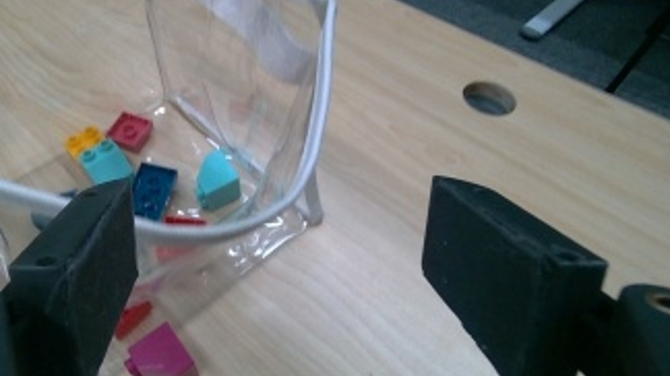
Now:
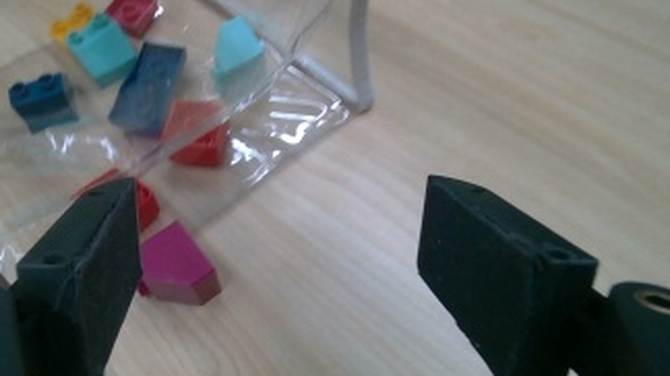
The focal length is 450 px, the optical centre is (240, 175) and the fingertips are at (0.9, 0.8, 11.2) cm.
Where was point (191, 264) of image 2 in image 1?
[176, 358]
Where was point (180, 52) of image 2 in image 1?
[173, 173]
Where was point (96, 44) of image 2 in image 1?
[103, 164]
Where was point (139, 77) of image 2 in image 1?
[137, 191]
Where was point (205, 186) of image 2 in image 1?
[189, 287]
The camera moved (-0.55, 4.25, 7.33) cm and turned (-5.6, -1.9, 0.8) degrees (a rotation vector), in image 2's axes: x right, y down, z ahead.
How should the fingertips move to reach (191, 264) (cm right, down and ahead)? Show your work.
In image 1: (176, 358)
Lens distortion: small
Without the rotation = (176, 358) rotated by (5.6, 1.9, -0.8) degrees = (195, 309)
Disparity in y = 309 - 264 = 45 px
Pixels from centre = 309 - 175 = 134 px
Depth = (focal length * move down - pixels from centre * move ahead) / disparity = (450 * 4.25 - 134 * 7.33) / 45 = (1912.5 - 982.22) / 45 = 930.28 / 45 = 20.7 cm
Right of the camera = (x - centre x) * depth / focal length = (191 - 240) * 20.7 / 450 = -2.3 cm
Down from the camera = (y - centre y) * depth / focal length = (264 - 175) * 20.7 / 450 = 4.1 cm
From the fingertips = (right, down, depth) - fingertips = (-2.3, 4.1, 20.7) - (0.9, 0.8, 11.2) = (-3.2, 3.3, 9.5) cm
Between the fingers? no
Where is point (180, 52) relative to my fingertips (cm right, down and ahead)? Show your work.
In image 1: (173, 173)
Lens distortion: small
Without the rotation = (173, 173) rotated by (5.6, 1.9, -0.8) degrees = (188, 130)
Disparity in y = 130 - 52 = 78 px
Pixels from centre = 130 - 175 = -45 px
Depth = (focal length * move down - pixels from centre * move ahead) / disparity = (450 * 4.25 - (-45) * 7.33) / 78 = (1912.5 - (-329.85)) / 78 = 2242.35 / 78 = 28.7 cm
Right of the camera = (x - centre x) * depth / focal length = (180 - 240) * 28.7 / 450 = -3.8 cm
Down from the camera = (y - centre y) * depth / focal length = (52 - 175) * 28.7 / 450 = -7.8 cm
From the fingertips = (right, down, depth) - fingertips = (-3.8, -7.8, 28.7) - (0.9, 0.8, 11.2) = (-4.7, -8.6, 17.5) cm
Between the fingers? no
